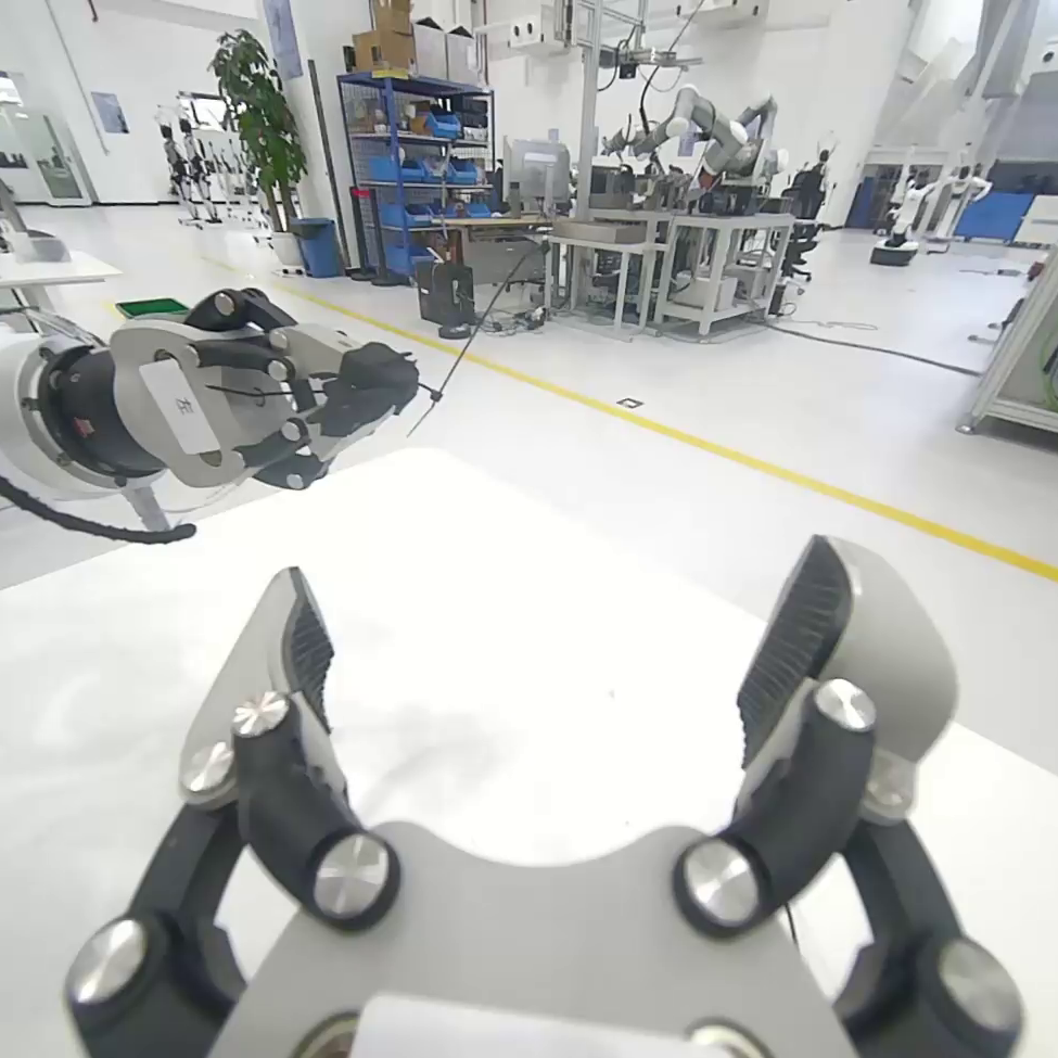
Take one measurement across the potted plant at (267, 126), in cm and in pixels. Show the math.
True size ≈ 47.2 cm
Edges: (238, 137), (293, 118)
Size in pixels = √((293 - 238)² + (137 - 118)²) = 58 px
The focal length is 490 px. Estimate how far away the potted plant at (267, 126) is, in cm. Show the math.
Distance from the camera = focal length · true size / size in pixels = 490 · 47.2 / 58 = 398.8 cm
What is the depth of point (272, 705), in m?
0.08
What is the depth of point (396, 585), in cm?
52.4
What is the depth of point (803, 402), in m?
2.77
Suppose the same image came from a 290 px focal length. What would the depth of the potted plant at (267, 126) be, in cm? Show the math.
Distance from the camera = focal length · true size / size in pixels = 290 · 47.2 / 58 = 236.0 cm
